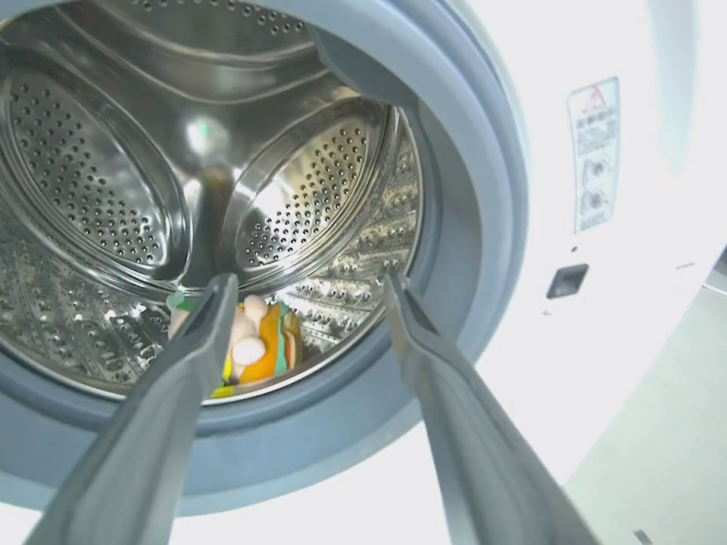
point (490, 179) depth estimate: 178 mm
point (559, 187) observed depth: 185 mm
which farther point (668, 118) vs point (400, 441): Point (400, 441)
